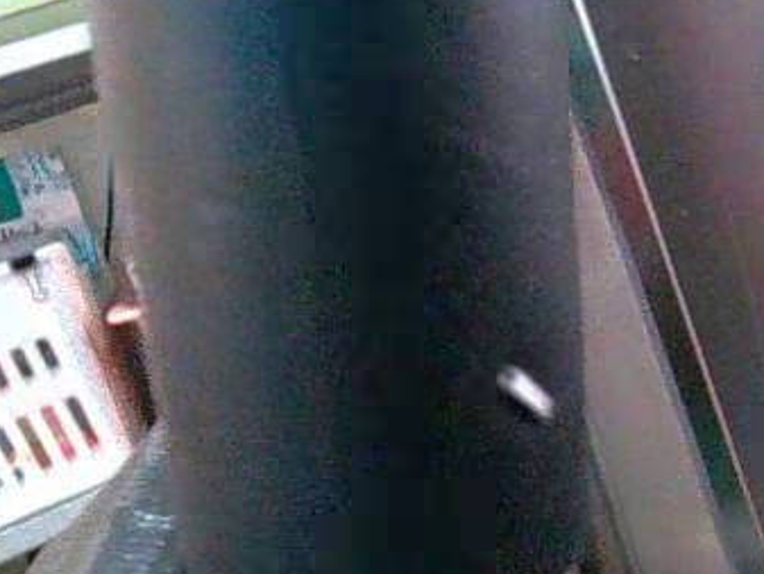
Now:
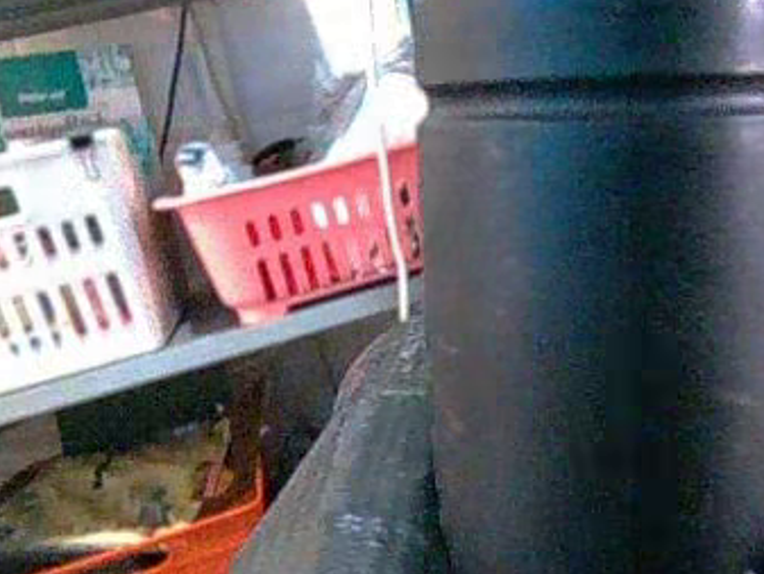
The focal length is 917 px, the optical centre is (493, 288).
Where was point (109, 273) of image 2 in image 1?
[69, 397]
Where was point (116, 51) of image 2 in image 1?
[47, 154]
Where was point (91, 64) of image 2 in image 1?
[23, 171]
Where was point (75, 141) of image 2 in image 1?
[17, 263]
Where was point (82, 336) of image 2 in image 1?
[47, 469]
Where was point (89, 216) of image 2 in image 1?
[40, 340]
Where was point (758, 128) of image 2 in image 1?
moved
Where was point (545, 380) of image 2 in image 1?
moved
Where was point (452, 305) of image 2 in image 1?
moved
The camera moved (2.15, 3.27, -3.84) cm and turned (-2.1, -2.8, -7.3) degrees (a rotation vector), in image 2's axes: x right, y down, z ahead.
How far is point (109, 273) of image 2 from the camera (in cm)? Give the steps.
Match in image 1: (69, 397)
Lens distortion: small
Corrected for the turn = (69, 397) rotated by (2.1, 2.8, 7.3) degrees = (115, 311)
Parallax in y = 311 - 273 = 38 px
Pixels from centre = 311 - 288 = 23 px
Depth = (focal length × move down - pixels from centre × move ahead) / parallax = (917 × 3.27 - 23 × (-3.84)) / 38 = (2998.59 - (-88.32)) / 38 = 3086.91 / 38 = 81.2 cm
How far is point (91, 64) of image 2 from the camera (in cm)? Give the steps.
Match in image 1: (23, 171)
Lens distortion: small
Corrected for the turn = (23, 171) rotated by (2.1, 2.8, 7.3) degrees = (96, 85)
Parallax in y = 85 - 64 = 21 px
Pixels from centre = 85 - 288 = -203 px
Depth = (focal length × move down - pixels from centre × move ahead) / parallax = (917 × 3.27 - (-203) × (-3.84)) / 21 = (2998.59 - 779.52) / 21 = 2219.07 / 21 = 105.7 cm
